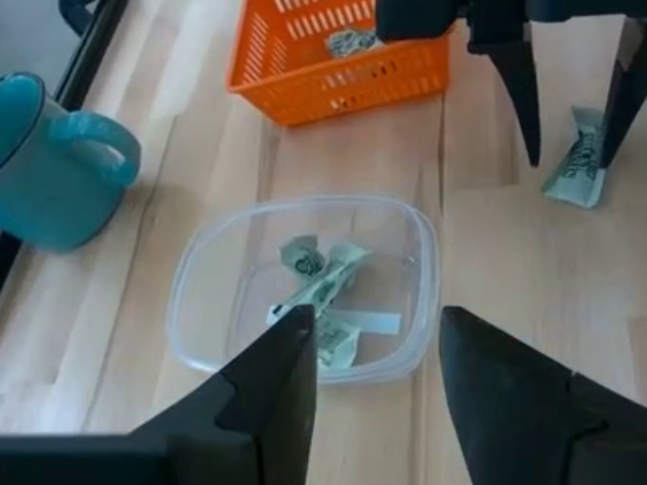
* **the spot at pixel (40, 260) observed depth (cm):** 42.5
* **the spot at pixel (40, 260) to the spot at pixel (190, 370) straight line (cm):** 19.2
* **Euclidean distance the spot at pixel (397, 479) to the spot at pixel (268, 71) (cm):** 29.3
